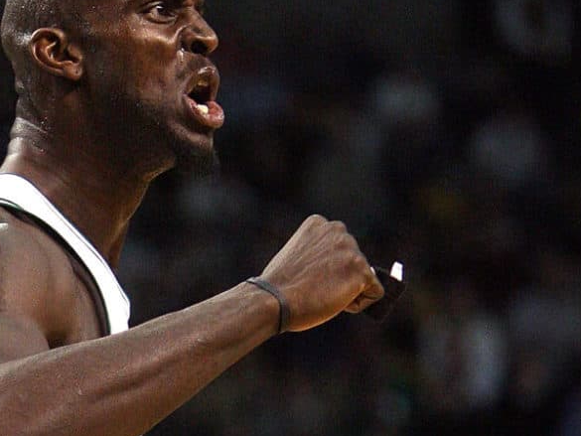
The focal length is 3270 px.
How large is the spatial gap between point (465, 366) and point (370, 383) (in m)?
0.58

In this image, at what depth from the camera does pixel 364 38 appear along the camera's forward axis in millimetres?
26839

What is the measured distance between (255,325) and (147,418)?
354 millimetres

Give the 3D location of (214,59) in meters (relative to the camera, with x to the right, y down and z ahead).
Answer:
(-0.56, -1.16, 23.95)

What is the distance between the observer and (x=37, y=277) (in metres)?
5.30

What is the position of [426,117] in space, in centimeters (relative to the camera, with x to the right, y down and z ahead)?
(96, -71, 2320)

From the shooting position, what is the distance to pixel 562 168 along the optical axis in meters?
23.7

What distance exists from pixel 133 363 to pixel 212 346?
0.20 meters

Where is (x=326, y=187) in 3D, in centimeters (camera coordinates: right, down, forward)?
(24, -21, 2196)

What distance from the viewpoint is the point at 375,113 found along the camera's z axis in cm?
2364

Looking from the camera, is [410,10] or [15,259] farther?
[410,10]

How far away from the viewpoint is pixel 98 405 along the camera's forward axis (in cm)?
481

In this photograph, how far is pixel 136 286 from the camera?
64.4 ft

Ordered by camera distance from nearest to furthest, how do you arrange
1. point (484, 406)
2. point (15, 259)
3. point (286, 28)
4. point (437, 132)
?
point (15, 259) < point (484, 406) < point (437, 132) < point (286, 28)

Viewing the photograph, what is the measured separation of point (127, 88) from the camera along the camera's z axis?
6.15 metres

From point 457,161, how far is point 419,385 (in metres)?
3.83

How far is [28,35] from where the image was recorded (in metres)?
6.21

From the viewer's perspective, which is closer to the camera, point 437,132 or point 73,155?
point 73,155

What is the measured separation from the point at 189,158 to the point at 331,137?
16.2 metres

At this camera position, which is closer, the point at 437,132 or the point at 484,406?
the point at 484,406

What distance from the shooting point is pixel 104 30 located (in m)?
6.12

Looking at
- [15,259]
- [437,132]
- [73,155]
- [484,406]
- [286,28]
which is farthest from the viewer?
[286,28]

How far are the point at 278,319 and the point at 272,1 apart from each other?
2196cm
